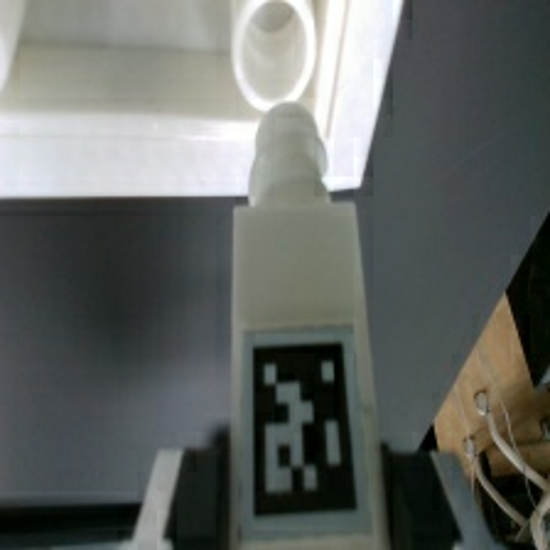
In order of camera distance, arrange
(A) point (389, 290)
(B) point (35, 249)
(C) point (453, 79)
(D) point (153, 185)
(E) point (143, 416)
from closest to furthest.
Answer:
(D) point (153, 185) → (C) point (453, 79) → (B) point (35, 249) → (A) point (389, 290) → (E) point (143, 416)

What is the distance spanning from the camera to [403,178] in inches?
9.15

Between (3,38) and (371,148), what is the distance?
0.561ft

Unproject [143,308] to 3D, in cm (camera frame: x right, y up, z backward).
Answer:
(-9.3, -1.5, -26.8)

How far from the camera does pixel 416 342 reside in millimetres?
323

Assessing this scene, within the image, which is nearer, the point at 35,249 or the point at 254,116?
the point at 254,116

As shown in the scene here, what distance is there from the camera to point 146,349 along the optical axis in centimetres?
29.1

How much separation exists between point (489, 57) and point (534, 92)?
3.5cm

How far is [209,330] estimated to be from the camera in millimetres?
287

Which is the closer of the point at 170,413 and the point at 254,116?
the point at 254,116

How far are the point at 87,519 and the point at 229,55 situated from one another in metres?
0.373

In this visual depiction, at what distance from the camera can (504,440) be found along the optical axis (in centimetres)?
244.7

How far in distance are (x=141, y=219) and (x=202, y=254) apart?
39mm

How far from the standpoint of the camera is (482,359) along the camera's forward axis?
208.6 cm

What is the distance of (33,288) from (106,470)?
16.9 cm

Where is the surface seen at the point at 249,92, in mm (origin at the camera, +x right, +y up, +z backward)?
(-12, 41, -157)

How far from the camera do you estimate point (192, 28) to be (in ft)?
0.571

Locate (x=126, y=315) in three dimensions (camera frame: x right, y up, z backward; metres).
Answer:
(-0.106, -0.017, -0.269)

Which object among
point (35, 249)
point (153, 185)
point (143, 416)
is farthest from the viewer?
point (143, 416)

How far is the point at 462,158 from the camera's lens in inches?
9.05

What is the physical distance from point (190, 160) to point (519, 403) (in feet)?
8.882

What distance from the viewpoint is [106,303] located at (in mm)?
261

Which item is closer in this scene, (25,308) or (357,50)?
(357,50)
